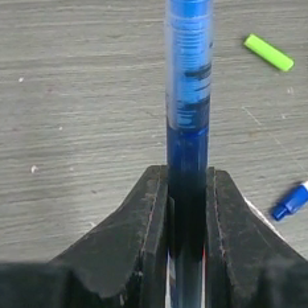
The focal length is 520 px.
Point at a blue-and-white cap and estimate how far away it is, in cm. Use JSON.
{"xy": [295, 201], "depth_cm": 39.2}
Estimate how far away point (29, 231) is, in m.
0.35
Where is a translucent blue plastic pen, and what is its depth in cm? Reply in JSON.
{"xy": [189, 39], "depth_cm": 10.0}
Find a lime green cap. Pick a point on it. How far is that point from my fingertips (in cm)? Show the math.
Where the fingertips would meet: at (181, 178), depth ≈ 14.9 cm
Lime green cap: at (267, 53), depth ≈ 41.4 cm
Ahead = object depth − fingertip depth = 41.4 − 14.9 = 26.5 cm
Right of the fingertips ≈ 6.5 cm
Down from the fingertips ≈ -7.0 cm
Distance = √(ahead² + right² + down²) = √(26.5² + 6.5² + (-7.0)²) = 28.2 cm
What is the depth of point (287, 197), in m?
0.40
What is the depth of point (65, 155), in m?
0.37
